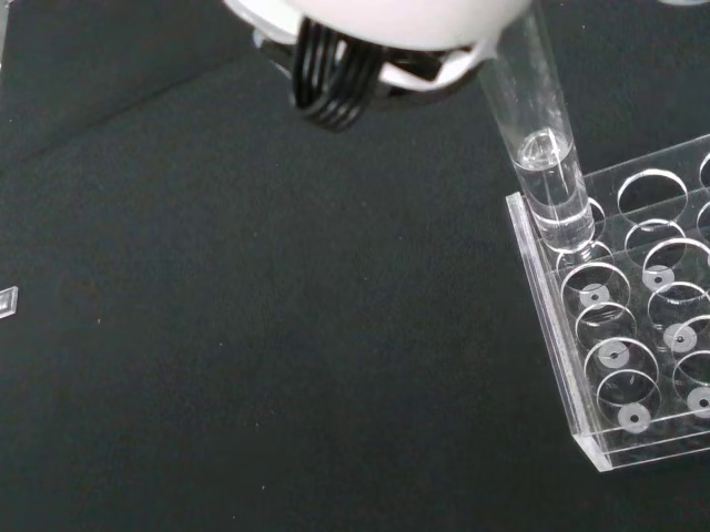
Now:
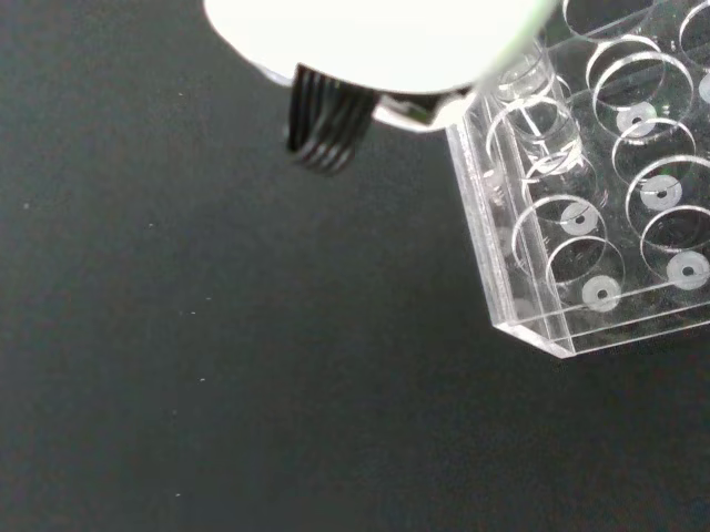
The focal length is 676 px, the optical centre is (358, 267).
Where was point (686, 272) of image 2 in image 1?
[702, 403]
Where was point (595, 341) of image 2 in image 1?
[626, 458]
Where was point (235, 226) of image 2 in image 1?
[307, 342]
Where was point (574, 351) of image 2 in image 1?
[611, 466]
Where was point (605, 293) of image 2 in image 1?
[636, 417]
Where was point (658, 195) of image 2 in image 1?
[677, 339]
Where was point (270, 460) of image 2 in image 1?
out of view
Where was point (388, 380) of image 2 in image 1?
[446, 485]
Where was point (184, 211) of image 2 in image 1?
[260, 326]
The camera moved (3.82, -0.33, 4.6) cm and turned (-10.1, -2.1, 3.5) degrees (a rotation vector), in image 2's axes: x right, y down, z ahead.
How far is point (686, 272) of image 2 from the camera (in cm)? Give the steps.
Same point in image 1: (702, 403)
Lens distortion: small
With the camera's turn undone = (702, 403) rotated by (10.1, 2.1, -3.5) degrees = (732, 262)
Parallax in x = 732 − 686 = 46 px
Pixels from centre = 732 − 358 = 374 px
Depth = (focal length × move right − pixels from centre × move ahead) / parallax = (676 × 3.82 − 374 × 4.6) / 46 = (2582.32 − 1720.4) / 46 = 861.92 / 46 = 18.7 cm
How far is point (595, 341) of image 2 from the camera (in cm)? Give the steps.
Same point in image 1: (626, 458)
Lens distortion: small
With the camera's turn undone = (626, 458) rotated by (10.1, 2.1, -3.5) degrees = (654, 319)
Parallax in x = 654 − 595 = 59 px
Pixels from centre = 654 − 358 = 296 px
Depth = (focal length × move right − pixels from centre × move ahead) / parallax = (676 × 3.82 − 296 × 4.6) / 59 = (2582.32 − 1361.6) / 59 = 1220.72 / 59 = 20.7 cm
